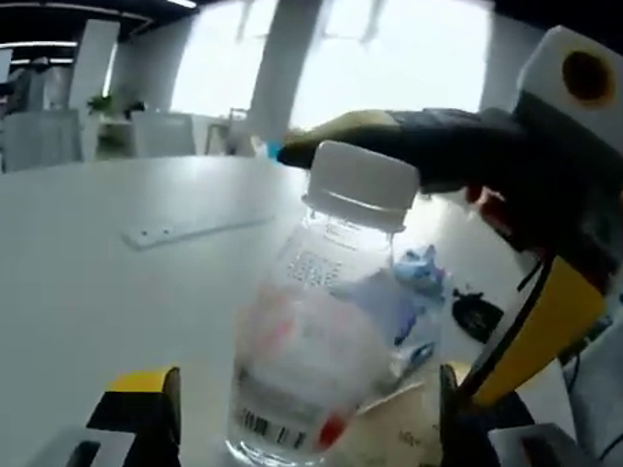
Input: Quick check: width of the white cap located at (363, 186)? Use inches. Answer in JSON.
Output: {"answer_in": 0.8}
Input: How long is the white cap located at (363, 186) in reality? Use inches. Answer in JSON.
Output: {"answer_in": 1.2}
